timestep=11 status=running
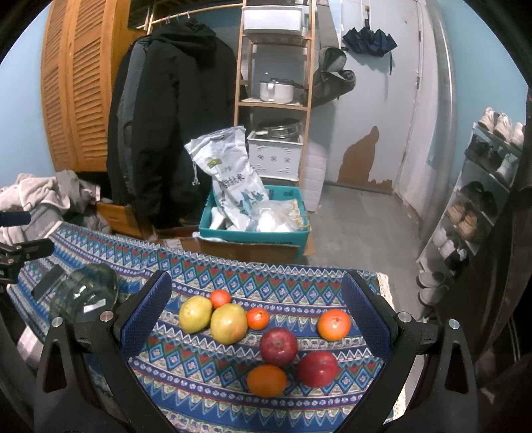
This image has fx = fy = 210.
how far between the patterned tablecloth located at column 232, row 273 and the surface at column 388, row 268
91.9 centimetres
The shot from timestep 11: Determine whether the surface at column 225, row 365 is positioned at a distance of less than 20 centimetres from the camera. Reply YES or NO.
NO
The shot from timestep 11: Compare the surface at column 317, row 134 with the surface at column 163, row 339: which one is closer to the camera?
the surface at column 163, row 339
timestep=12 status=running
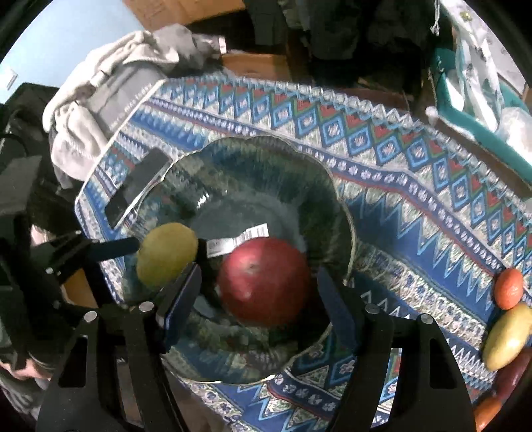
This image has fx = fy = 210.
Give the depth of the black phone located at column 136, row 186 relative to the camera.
30.2 centimetres
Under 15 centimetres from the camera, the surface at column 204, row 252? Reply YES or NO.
NO
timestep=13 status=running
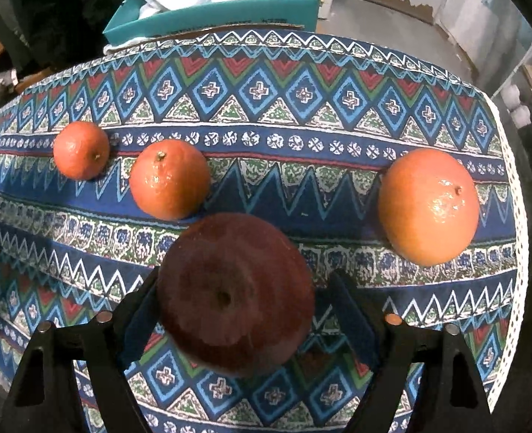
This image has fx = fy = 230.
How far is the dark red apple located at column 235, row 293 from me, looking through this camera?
7.6 centimetres
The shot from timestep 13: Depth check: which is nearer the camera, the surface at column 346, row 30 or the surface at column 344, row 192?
the surface at column 344, row 192
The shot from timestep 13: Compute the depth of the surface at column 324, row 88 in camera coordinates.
15.1 centimetres
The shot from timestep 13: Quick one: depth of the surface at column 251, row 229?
8.6 centimetres
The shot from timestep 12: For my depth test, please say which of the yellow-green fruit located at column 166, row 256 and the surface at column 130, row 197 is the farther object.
the surface at column 130, row 197
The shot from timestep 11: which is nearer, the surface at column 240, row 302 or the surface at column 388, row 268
the surface at column 240, row 302
